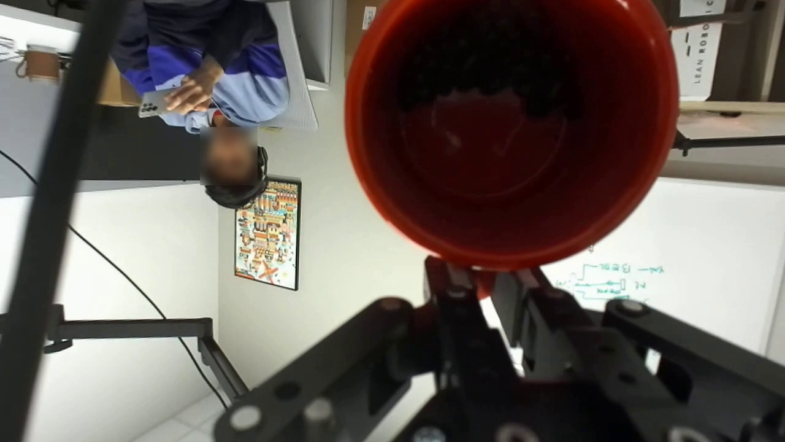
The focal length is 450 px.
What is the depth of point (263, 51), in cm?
121.6
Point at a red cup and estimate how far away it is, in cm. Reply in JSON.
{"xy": [505, 198], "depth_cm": 18.2}
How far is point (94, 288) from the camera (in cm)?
211.0
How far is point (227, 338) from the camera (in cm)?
276.9
